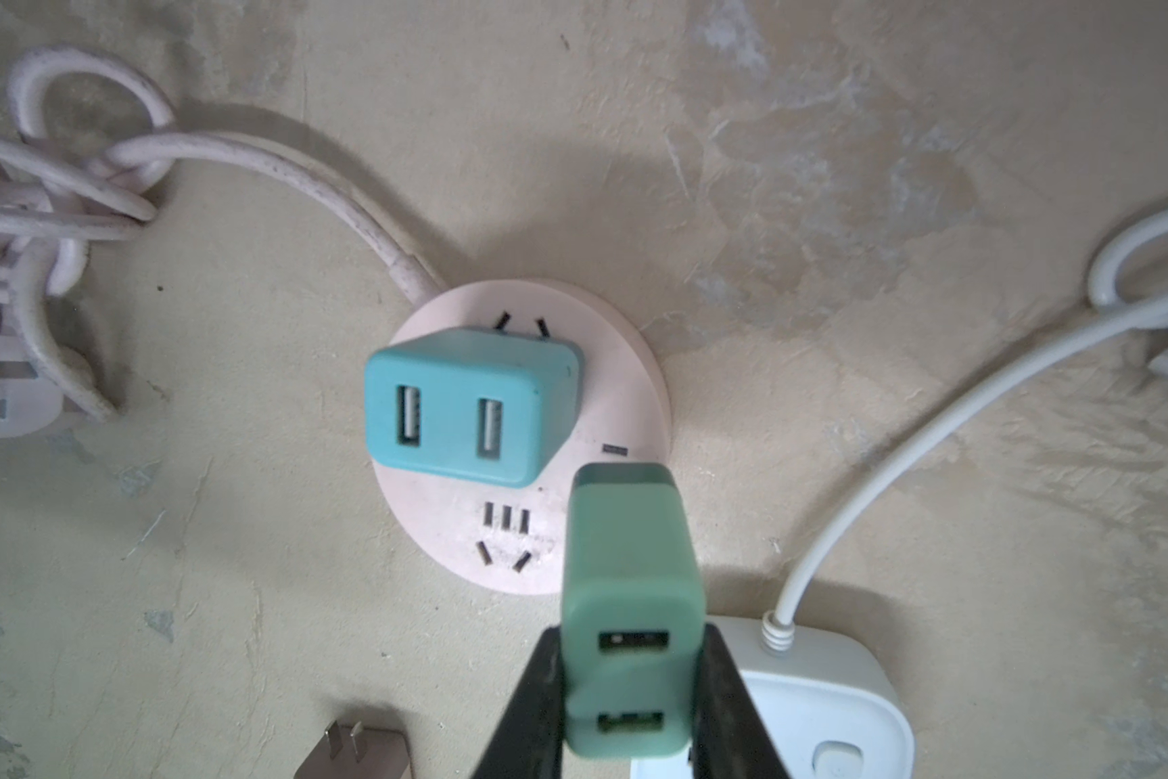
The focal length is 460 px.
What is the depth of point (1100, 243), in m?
0.142
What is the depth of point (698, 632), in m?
0.080
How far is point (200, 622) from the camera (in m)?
0.219
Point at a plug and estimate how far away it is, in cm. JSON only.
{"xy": [357, 773], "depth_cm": 20.1}
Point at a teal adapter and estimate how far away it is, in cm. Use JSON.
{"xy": [632, 582], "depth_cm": 7.9}
